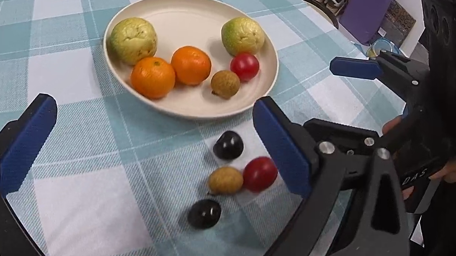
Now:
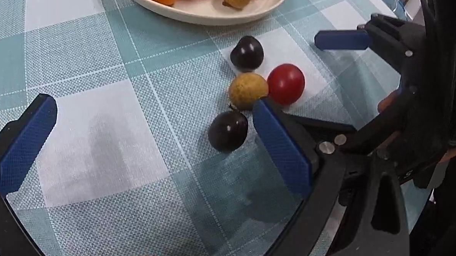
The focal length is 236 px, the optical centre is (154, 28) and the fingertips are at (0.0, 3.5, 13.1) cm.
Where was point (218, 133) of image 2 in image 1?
[194, 217]
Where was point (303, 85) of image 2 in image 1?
[274, 175]
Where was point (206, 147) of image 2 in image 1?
[185, 224]
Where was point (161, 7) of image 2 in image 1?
[153, 104]
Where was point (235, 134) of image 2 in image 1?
[209, 219]
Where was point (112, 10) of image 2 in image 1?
[109, 96]
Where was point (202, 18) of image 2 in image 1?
[190, 116]
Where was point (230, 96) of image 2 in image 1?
[209, 185]
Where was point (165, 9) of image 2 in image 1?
[157, 107]
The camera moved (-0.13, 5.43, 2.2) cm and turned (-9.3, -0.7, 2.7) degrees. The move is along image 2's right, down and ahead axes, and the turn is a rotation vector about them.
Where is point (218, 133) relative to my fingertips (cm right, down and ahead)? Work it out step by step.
In image 1: (194, 217)
Lens distortion: too large to triangulate
Depth ≈ 13.5 cm
Right of the camera ≈ 4.0 cm
Down from the camera ≈ 6.7 cm
From the fingertips = (right, down, depth) - fingertips = (4.0, 6.7, 13.5) - (0.0, 3.5, 13.1) = (4.0, 3.2, 0.4) cm
Would the fingertips close on that exact spot? no
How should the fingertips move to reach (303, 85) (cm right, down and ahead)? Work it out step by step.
In image 1: (274, 175)
Lens distortion: too large to triangulate
Depth ≈ 15.1 cm
Right of the camera ≈ 11.4 cm
Down from the camera ≈ 4.4 cm
From the fingertips = (right, down, depth) - fingertips = (11.4, 4.4, 15.1) - (0.0, 3.5, 13.1) = (11.4, 0.9, 2.0) cm
Would the fingertips close on that exact spot? no
